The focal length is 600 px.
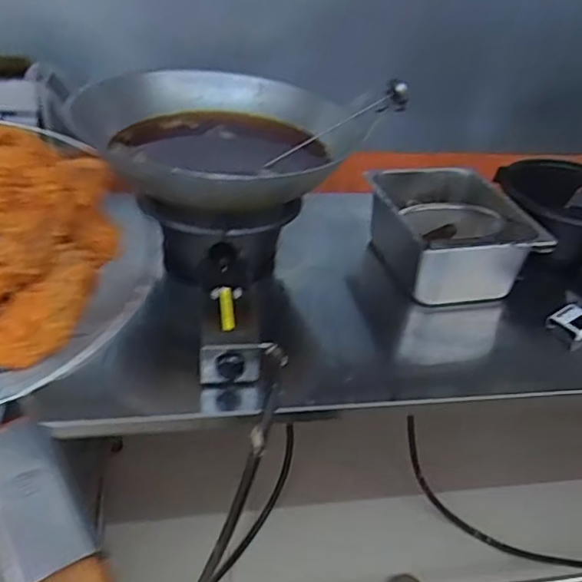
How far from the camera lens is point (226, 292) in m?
0.965

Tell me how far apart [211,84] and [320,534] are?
1140 millimetres

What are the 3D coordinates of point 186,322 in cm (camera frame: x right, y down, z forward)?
(-19.2, 5.9, 111.1)

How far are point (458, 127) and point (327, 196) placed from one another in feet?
1.151

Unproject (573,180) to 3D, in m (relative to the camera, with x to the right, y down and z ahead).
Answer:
(0.614, -0.239, 1.304)

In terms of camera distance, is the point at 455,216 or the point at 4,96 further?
the point at 455,216

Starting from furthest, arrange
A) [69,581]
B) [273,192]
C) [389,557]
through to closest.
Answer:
[389,557], [273,192], [69,581]

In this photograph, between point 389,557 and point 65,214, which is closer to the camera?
point 65,214

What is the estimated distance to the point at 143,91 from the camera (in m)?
1.161

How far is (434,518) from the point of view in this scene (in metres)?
1.634

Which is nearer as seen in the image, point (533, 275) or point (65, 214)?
point (65, 214)

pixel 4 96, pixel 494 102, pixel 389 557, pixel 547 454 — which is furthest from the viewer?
pixel 547 454

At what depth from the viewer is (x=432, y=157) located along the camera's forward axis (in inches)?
61.37

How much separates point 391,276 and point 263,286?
10.19 inches

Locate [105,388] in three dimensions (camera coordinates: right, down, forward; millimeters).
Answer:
(-323, 169, 1047)

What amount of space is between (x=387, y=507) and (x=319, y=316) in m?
0.728

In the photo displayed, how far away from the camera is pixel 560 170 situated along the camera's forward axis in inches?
51.44

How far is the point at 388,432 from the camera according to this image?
1965 millimetres

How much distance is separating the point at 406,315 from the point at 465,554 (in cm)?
77.3

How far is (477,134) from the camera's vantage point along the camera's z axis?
4.809 ft

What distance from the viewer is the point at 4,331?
0.372 metres

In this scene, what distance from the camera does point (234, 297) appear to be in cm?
97.1

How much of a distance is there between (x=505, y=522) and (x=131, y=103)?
1586mm
